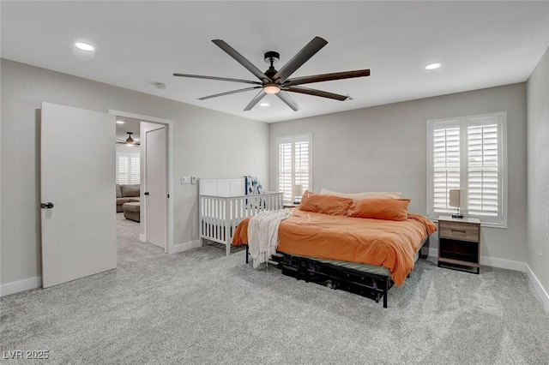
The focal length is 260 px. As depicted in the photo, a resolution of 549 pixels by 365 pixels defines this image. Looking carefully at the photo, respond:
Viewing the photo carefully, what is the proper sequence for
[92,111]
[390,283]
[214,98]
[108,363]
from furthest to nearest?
[214,98] → [92,111] → [390,283] → [108,363]

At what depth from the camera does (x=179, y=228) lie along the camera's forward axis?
4.49 meters

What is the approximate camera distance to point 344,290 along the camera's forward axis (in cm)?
290

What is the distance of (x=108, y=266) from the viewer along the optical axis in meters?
3.55

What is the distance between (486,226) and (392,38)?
313cm

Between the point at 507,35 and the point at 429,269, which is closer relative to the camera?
the point at 507,35

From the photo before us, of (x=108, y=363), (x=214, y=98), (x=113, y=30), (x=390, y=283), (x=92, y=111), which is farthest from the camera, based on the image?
(x=214, y=98)

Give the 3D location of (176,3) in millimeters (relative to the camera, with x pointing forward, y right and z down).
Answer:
(1914, -735, -1338)

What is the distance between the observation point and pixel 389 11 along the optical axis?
2.01 meters

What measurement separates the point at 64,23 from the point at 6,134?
158 centimetres

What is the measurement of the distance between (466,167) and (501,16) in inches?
93.2

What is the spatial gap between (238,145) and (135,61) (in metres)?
2.90

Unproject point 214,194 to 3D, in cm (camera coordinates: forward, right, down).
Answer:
(505, -118, 25)

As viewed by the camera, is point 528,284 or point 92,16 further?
point 528,284

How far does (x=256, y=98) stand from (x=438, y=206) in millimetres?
3347

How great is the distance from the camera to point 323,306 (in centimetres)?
255

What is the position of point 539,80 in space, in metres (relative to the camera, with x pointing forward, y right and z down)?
(2.88, 2.98, -1.15)

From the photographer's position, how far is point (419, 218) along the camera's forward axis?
12.6 feet

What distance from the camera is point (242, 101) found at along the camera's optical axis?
442 centimetres

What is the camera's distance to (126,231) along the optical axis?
605 centimetres

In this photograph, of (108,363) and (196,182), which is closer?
(108,363)

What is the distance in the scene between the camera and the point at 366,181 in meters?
4.89

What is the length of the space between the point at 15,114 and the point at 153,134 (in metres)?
2.04
